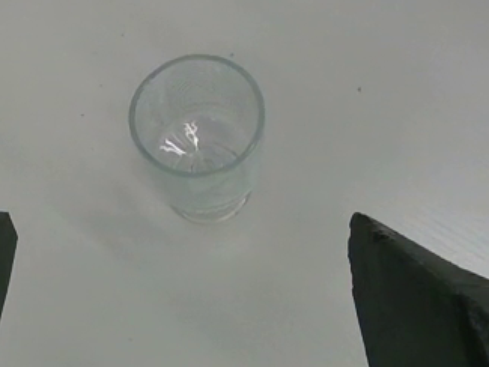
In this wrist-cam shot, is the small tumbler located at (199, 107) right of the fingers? Yes.
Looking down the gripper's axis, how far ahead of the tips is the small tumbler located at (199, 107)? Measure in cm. Approximately 15.6 cm.
